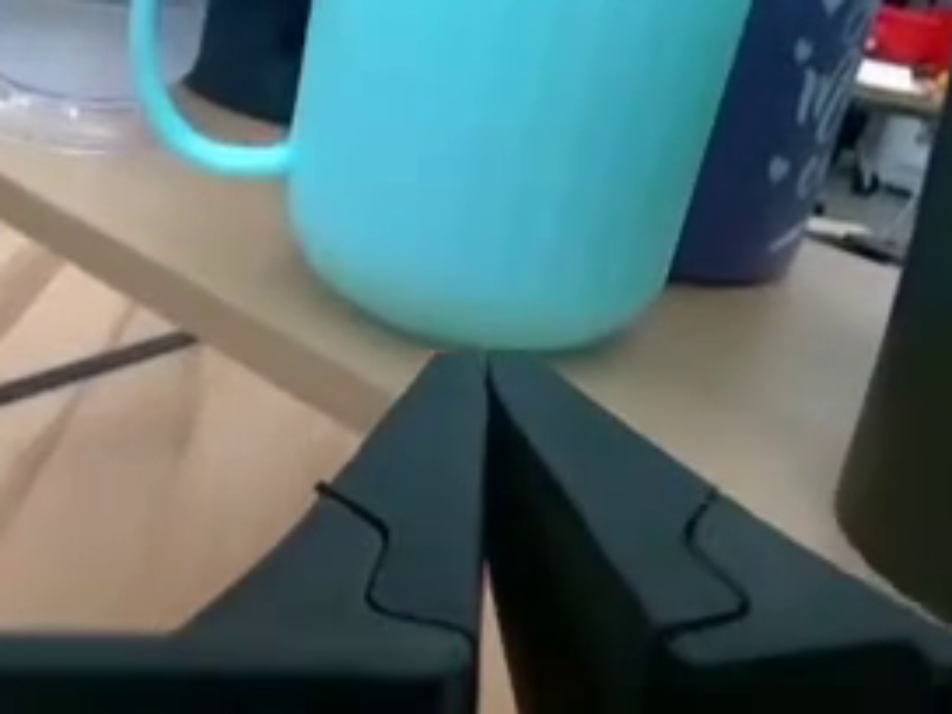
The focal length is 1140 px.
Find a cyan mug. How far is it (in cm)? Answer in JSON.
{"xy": [519, 92], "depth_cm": 19.5}
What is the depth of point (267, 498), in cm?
41.9
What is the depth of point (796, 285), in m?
0.298
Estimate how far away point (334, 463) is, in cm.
45.2
